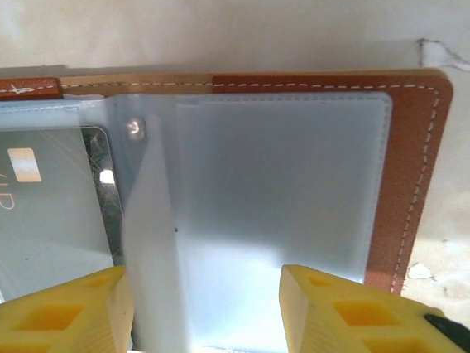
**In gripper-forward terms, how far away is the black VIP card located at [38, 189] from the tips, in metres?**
0.021

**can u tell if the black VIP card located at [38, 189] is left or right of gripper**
left

